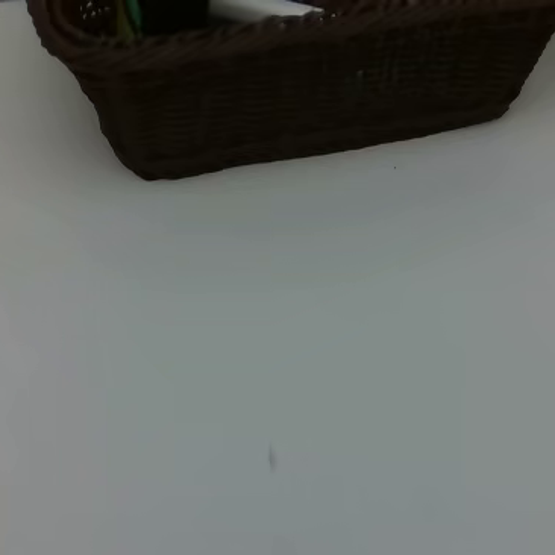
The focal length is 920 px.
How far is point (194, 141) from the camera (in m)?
0.506
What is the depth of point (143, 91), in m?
0.462
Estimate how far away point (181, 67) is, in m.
0.450
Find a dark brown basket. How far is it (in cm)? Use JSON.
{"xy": [357, 75], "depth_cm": 48.9}
